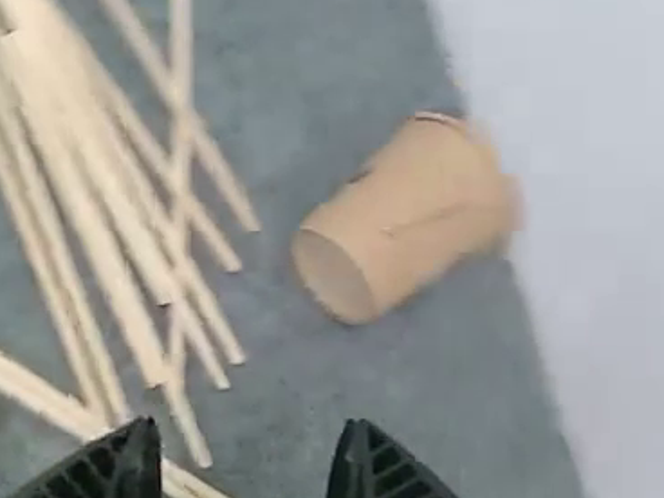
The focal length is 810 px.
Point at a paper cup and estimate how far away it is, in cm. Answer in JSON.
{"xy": [405, 219], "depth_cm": 35.5}
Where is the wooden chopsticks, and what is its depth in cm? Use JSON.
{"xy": [60, 154], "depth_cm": 32.6}
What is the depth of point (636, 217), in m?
0.407
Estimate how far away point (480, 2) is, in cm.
43.4
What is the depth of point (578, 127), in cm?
41.5
